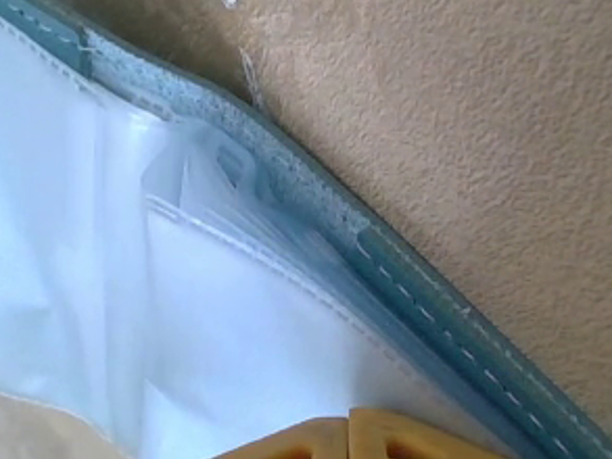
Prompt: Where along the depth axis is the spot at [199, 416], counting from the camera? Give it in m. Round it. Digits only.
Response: 0.12

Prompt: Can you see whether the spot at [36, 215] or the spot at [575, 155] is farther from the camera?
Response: spot at [36, 215]

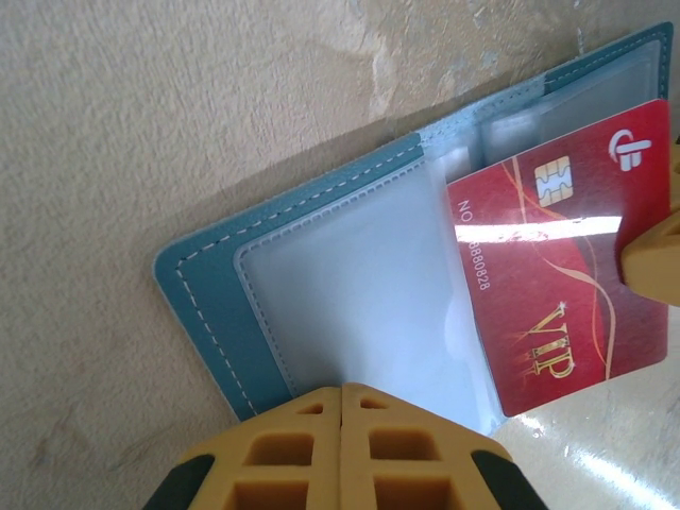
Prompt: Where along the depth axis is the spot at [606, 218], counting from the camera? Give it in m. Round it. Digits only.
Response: 0.10

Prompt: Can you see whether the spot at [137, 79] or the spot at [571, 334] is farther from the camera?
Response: spot at [571, 334]

